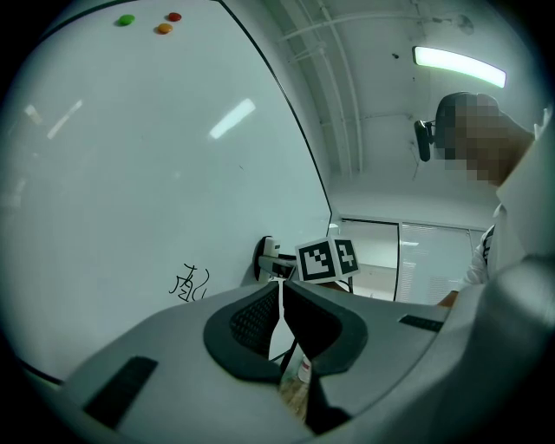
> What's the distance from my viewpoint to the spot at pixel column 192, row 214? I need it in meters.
0.187 m
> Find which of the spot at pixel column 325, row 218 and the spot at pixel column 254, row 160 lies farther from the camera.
the spot at pixel column 325, row 218
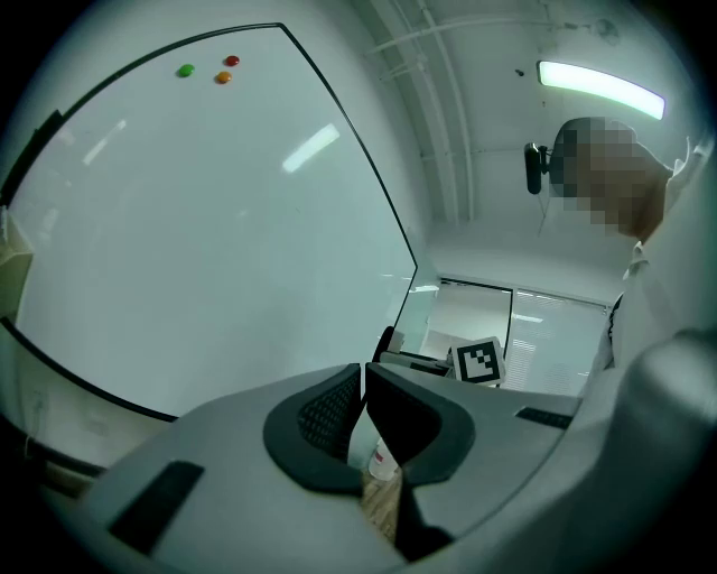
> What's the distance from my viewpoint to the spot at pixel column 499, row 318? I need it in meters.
2.126 m
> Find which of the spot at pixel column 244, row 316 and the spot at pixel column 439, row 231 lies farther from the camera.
the spot at pixel column 439, row 231
